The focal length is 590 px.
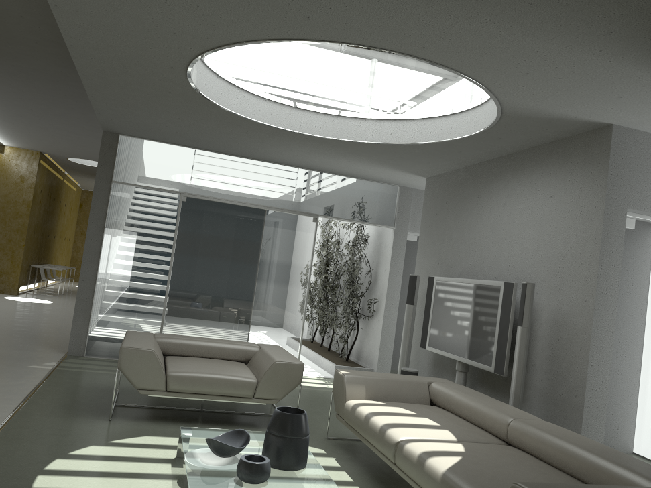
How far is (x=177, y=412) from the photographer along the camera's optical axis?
505 centimetres

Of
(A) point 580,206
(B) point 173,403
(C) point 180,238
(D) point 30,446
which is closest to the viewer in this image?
(D) point 30,446

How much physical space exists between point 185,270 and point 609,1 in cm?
574

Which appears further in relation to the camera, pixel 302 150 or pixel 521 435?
pixel 302 150

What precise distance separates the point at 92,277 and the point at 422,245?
3979 millimetres

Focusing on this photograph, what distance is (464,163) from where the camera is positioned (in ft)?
20.8

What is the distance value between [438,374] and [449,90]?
3050 mm

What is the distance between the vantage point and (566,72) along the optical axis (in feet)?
11.6

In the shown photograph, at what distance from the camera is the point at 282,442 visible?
3327 millimetres

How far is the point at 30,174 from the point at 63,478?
11772 millimetres

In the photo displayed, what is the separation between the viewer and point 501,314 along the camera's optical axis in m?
5.01

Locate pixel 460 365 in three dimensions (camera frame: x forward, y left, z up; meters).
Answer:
(5.59, -1.27, -1.14)

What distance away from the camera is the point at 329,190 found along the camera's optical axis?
792 cm

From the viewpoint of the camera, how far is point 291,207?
778 centimetres

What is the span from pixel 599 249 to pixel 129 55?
3.69 meters

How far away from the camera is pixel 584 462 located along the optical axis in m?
3.08

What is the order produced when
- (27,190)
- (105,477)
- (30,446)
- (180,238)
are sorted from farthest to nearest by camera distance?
1. (27,190)
2. (180,238)
3. (30,446)
4. (105,477)

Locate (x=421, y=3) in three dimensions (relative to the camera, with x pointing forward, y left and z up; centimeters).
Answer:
(293, -47, 119)

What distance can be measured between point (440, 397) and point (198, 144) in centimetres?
430

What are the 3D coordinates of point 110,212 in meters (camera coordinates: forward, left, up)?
(7.16, 2.60, 0.38)

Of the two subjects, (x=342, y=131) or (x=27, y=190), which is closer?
(x=342, y=131)

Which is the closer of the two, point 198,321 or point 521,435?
point 521,435

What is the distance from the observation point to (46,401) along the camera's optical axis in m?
4.84
